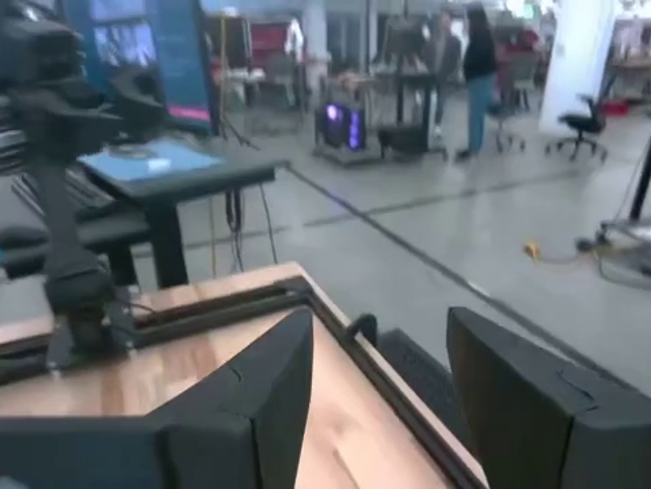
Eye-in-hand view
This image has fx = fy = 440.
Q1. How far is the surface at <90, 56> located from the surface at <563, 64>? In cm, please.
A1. The distance is about 555 cm.

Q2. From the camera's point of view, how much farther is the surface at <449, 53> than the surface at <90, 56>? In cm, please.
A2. Roughly 348 cm farther from the camera.

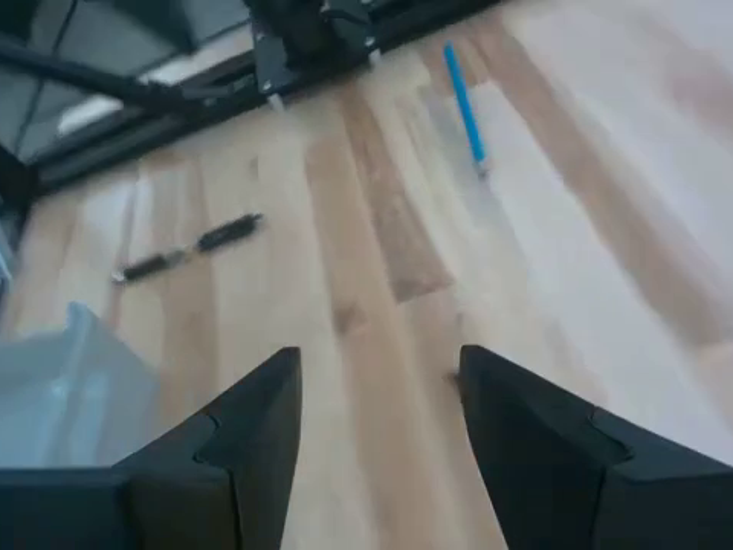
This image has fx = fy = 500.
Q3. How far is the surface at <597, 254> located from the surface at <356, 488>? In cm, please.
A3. The distance is about 20 cm.

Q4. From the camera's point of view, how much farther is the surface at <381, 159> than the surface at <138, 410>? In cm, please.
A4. Roughly 9 cm farther from the camera.

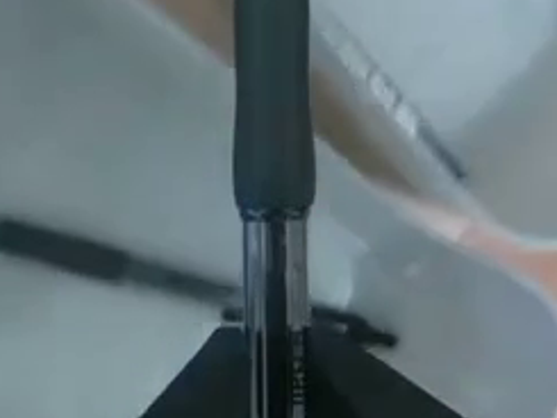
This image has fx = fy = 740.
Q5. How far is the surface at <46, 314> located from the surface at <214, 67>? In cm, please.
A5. The distance is about 9 cm.

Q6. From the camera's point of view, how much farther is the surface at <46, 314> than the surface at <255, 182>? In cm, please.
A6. Roughly 12 cm farther from the camera.

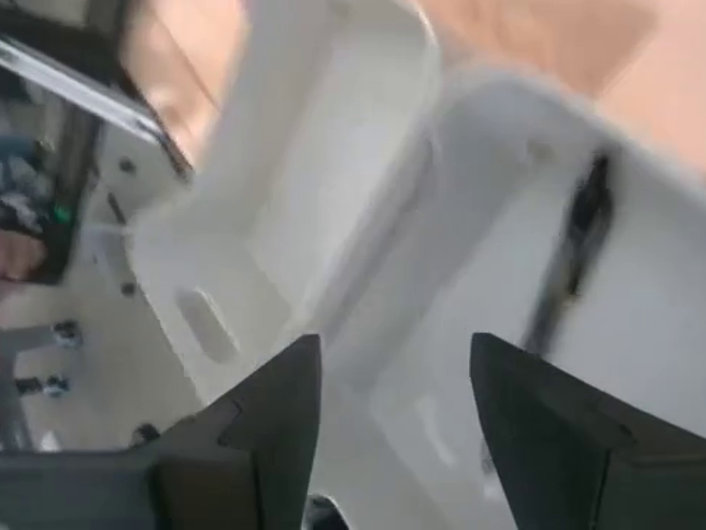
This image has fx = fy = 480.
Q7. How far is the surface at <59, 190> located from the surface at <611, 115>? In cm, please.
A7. The distance is about 56 cm.

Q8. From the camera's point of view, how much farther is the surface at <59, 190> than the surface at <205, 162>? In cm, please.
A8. Roughly 26 cm farther from the camera.

